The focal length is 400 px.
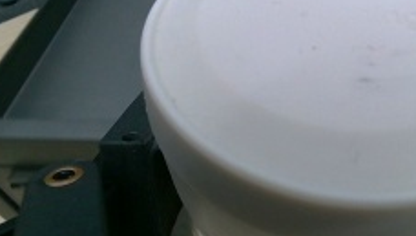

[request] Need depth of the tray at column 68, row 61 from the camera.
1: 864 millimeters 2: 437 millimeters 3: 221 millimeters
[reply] 3
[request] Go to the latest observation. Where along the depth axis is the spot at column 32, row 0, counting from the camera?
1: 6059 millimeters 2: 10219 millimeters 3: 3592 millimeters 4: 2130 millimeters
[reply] 4
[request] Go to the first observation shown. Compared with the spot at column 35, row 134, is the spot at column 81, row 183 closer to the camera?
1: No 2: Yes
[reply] 2
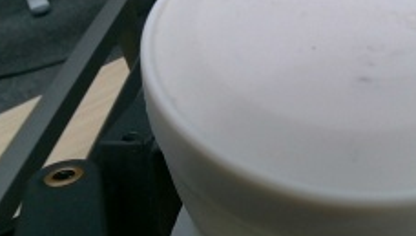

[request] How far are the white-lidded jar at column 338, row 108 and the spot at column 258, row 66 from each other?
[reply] 14 millimeters
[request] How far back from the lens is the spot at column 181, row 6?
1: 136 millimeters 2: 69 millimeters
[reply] 2
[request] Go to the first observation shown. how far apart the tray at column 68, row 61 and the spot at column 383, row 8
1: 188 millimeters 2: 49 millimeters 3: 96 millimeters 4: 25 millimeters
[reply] 1
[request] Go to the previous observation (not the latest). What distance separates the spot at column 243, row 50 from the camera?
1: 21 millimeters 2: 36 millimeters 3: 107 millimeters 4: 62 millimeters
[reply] 4
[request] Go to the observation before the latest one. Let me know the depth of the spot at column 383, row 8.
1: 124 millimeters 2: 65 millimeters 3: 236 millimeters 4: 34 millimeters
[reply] 2
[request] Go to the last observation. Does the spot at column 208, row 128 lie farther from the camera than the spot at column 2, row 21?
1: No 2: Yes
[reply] 1
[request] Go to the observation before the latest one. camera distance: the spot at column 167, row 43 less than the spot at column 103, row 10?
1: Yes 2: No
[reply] 1
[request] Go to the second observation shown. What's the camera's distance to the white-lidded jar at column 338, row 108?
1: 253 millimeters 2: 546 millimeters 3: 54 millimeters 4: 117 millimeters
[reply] 3
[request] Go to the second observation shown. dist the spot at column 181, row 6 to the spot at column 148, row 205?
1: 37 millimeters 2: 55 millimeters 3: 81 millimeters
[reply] 1
